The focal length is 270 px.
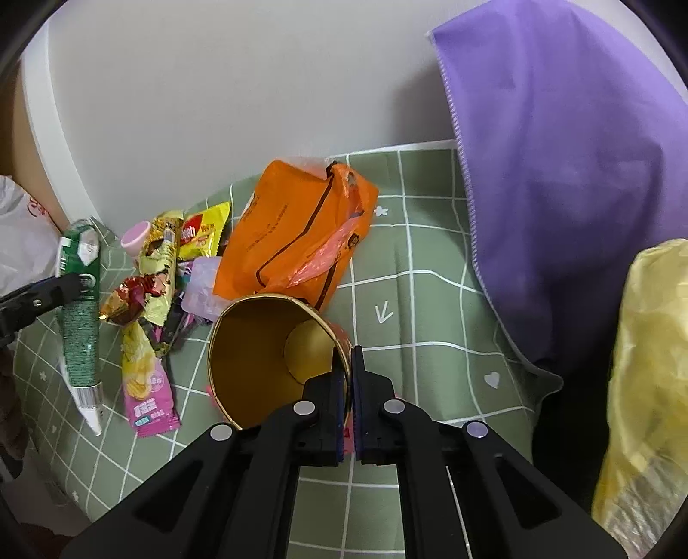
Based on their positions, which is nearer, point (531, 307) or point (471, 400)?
point (471, 400)

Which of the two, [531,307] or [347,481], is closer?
[347,481]

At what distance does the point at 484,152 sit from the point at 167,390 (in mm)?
304

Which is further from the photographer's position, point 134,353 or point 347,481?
point 134,353

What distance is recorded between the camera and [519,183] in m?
0.165

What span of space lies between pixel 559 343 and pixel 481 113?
0.687ft

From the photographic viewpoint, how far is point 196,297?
0.228m

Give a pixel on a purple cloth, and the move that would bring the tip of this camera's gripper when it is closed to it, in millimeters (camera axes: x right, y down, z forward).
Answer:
(559, 172), offset (173, -130, 17)

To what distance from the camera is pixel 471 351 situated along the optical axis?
0.559 feet

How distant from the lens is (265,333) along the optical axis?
0.142 meters

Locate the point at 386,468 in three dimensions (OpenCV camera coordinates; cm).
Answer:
(2.7, 11.7, 14.3)

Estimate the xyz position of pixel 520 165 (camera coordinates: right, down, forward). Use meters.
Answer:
(0.137, -0.095, 0.156)

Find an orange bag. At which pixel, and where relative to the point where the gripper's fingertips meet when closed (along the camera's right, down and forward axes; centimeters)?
(293, 241), offset (-4.2, -7.3, 7.6)

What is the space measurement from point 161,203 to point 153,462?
0.347 m

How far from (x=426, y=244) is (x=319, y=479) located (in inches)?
7.33

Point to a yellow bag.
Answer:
[649, 379]

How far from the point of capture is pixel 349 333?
19.6 cm

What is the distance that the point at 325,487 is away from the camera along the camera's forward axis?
13.7cm

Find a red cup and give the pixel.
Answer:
(275, 348)

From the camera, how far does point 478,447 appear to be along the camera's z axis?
0.055 m

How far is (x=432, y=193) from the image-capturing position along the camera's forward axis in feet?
0.756
